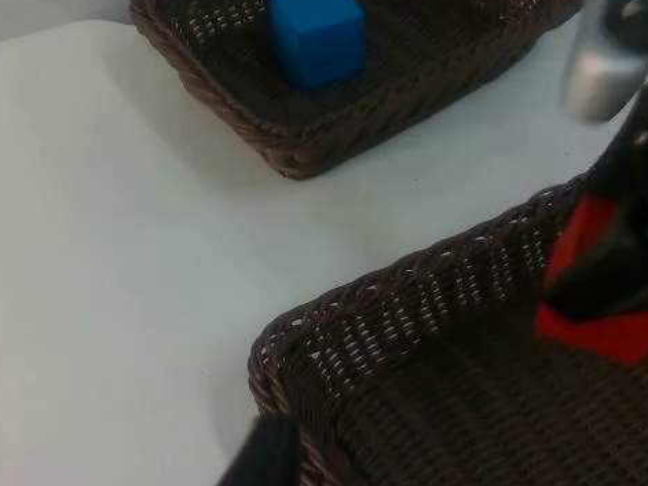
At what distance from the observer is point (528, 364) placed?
47.5 centimetres

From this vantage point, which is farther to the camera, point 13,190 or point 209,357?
point 13,190

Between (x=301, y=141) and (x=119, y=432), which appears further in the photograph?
(x=301, y=141)

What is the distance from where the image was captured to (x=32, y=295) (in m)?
0.508

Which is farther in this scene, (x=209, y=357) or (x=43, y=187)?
(x=43, y=187)

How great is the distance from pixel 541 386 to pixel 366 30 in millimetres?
311

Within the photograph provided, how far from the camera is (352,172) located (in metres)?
0.575

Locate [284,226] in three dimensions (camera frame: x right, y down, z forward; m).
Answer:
(-0.026, -0.011, 0.545)

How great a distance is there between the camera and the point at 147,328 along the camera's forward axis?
496 mm

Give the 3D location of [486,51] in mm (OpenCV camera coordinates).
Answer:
(107, -126, 559)

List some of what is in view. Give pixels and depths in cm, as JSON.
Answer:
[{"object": "blue cube", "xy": [317, 32], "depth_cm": 55.9}, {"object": "red cube", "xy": [600, 320], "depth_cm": 37.3}]

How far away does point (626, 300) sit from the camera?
347 millimetres

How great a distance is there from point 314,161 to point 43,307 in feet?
0.618

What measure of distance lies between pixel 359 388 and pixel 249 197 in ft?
0.535

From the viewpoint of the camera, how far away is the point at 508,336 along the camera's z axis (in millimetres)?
485

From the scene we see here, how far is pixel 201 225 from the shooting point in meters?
0.544

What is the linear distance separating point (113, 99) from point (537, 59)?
0.320 metres

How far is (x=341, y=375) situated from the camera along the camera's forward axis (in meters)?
0.456
